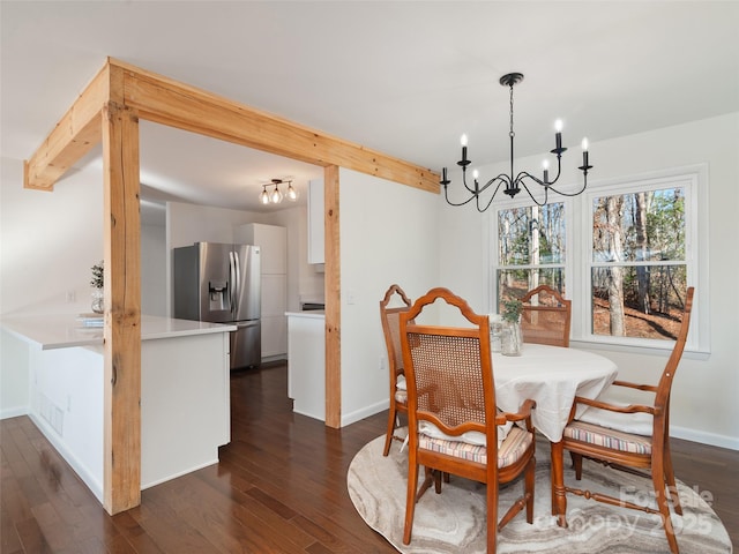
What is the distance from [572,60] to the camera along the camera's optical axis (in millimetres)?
2193

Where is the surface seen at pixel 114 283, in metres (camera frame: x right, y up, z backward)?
(-1.34, -0.03, -2.13)

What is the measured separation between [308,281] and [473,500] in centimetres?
450

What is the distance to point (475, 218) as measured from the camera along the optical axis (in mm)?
4344

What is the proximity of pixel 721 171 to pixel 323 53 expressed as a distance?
9.80 feet

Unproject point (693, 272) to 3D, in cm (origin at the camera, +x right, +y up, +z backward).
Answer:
(249, 3, -312)

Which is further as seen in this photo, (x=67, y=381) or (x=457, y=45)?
(x=67, y=381)

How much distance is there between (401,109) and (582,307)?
236 centimetres

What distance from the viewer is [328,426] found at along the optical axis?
11.3 ft

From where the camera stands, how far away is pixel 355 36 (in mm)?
1955

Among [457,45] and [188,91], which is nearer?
[457,45]

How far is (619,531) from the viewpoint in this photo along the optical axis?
6.43 ft

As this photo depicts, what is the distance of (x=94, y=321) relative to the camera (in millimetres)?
3012

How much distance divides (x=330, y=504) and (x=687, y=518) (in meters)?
1.83

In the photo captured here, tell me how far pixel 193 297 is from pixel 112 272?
3428 millimetres

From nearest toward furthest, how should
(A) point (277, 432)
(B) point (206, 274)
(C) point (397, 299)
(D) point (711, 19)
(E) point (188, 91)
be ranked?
(D) point (711, 19), (E) point (188, 91), (A) point (277, 432), (C) point (397, 299), (B) point (206, 274)

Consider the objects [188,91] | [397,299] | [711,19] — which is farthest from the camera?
[397,299]

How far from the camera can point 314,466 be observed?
2686 millimetres

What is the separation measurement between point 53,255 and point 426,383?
4.07 metres

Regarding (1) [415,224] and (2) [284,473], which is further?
(1) [415,224]

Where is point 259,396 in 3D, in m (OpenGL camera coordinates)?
(-1.19, -1.29, -4.38)

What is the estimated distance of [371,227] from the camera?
12.4 ft

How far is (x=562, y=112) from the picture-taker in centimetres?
288
